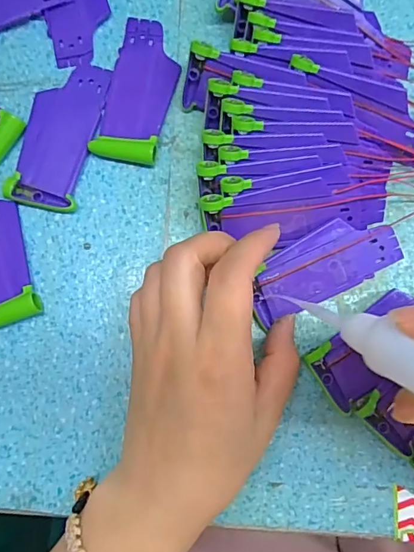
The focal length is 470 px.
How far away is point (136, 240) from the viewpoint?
0.26 m

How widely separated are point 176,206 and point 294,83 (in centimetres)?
9.3

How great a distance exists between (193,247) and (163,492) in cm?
10.3

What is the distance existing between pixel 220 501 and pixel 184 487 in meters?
0.02

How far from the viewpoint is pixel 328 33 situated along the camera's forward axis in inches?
9.68

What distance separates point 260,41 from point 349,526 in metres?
0.26

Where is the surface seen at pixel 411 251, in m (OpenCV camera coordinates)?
(0.116, -0.014, 0.255)

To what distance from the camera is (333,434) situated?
24.5 cm

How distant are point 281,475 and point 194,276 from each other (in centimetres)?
11.8

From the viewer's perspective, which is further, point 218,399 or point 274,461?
point 274,461

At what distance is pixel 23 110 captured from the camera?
0.27 meters

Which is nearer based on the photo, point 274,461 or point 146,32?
point 274,461

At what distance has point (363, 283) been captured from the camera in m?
0.26

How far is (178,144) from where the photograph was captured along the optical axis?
0.27 meters

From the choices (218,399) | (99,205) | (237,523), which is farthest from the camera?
(99,205)

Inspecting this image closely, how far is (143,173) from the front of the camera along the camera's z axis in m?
0.27

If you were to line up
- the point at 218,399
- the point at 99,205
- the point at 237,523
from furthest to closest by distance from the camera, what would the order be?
the point at 99,205 > the point at 237,523 > the point at 218,399

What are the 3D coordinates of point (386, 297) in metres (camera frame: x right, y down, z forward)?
(0.099, 0.012, 0.249)

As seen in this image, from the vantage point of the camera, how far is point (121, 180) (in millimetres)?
268

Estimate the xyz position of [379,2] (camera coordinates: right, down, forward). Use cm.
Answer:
(10.7, -17.0, 27.6)

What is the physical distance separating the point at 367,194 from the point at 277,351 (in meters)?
0.10

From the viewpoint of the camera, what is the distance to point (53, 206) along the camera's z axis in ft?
0.87
